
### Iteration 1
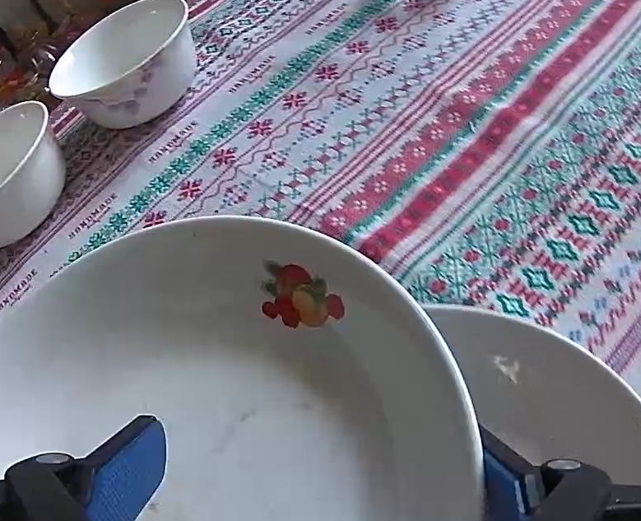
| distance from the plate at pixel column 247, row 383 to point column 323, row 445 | 3.0 cm. |

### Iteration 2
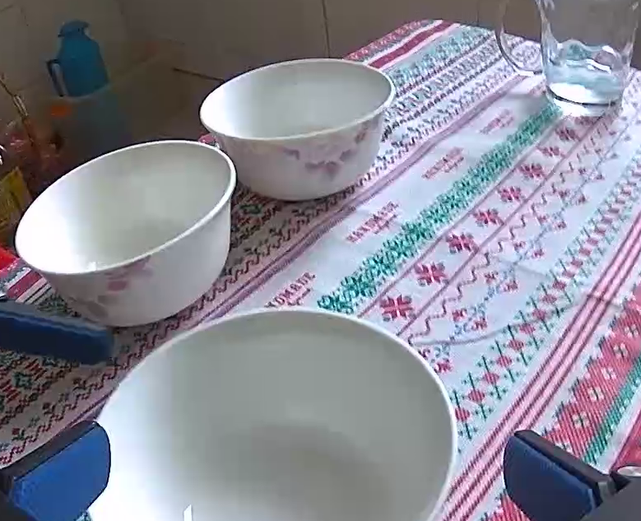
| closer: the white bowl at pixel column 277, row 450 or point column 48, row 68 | The white bowl at pixel column 277, row 450. |
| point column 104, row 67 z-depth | 162.4 cm. |

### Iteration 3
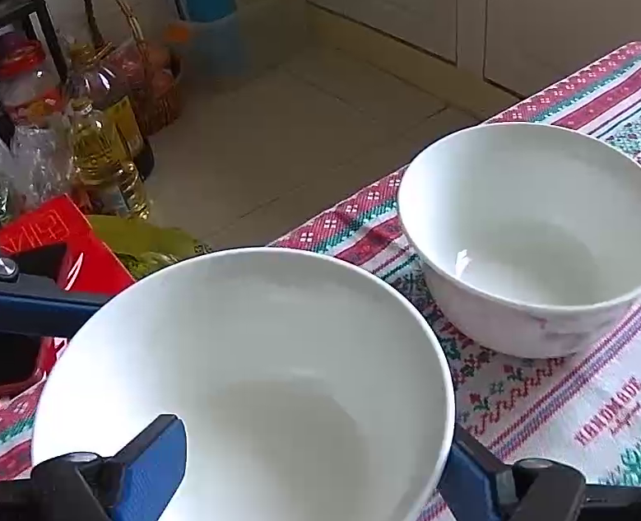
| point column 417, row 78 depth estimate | 141.8 cm. |
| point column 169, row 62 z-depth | 142.9 cm. |
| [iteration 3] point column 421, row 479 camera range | 12.9 cm. |
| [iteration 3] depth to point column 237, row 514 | 15.4 cm. |
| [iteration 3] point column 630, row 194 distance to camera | 23.6 cm. |
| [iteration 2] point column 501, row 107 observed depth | 42.6 cm. |
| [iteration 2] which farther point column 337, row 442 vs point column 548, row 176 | Point column 548, row 176. |
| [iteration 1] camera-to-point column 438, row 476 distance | 12.8 cm. |
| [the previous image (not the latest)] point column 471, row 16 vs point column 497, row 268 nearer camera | Point column 497, row 268. |
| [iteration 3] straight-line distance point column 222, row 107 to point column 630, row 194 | 133.5 cm. |
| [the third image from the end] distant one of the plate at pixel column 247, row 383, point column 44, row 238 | Point column 44, row 238. |
